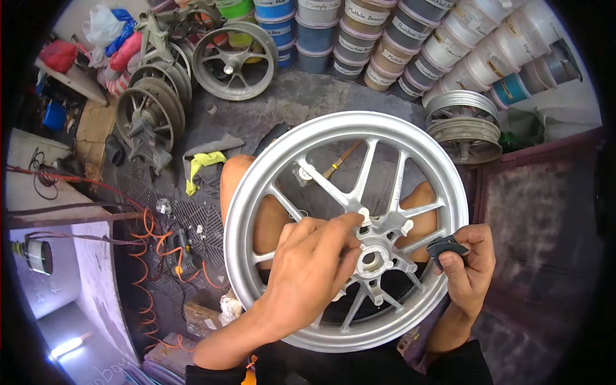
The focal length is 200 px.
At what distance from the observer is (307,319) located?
0.16m

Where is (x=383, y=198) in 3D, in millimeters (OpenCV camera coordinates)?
(318, 39, 802)

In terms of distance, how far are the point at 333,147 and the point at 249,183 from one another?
62.2 centimetres

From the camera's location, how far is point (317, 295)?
0.15 metres

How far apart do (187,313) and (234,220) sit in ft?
2.23

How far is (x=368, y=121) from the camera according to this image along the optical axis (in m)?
0.24

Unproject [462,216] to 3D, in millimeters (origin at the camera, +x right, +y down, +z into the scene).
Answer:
(249, 43, 248)

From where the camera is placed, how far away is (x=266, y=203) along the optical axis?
31.4 centimetres

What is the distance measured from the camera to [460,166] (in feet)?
2.78

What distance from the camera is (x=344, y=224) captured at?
169 mm

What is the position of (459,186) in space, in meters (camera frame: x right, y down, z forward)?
(0.235, -0.005, 0.242)

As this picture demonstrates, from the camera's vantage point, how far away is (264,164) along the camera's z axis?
22.8cm

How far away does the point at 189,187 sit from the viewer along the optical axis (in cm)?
74.0

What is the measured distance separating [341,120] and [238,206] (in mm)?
165

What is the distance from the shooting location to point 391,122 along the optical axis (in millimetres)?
237
